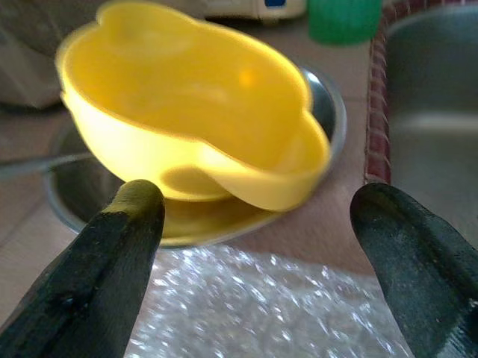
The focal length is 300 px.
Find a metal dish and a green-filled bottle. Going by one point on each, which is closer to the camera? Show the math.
Metal dish: at (206, 218), depth ≈ 13.8 cm
Green-filled bottle: at (337, 22), depth ≈ 23.5 cm
Depths: 13.8 < 23.5
Closer to the camera: metal dish
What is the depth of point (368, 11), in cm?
23.1
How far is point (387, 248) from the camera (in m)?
0.082
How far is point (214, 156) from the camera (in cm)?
11.1
